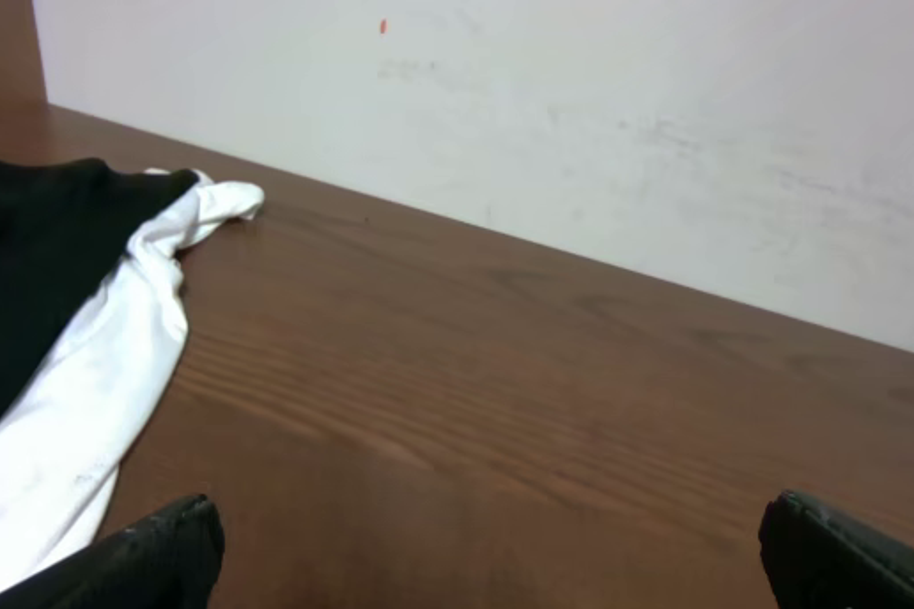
Query: Can you tell if the white garment at 16,512 is to the left of your hand? Return a boolean.
Result: true
Query: In camera depth, does carrying the white garment at 16,512 to the black garment at 27,227 take it farther from the lens or closer to the lens?
Result: farther
Query: In this photo, is the black garment at 27,227 on the left or the right side of the gripper?
Result: left
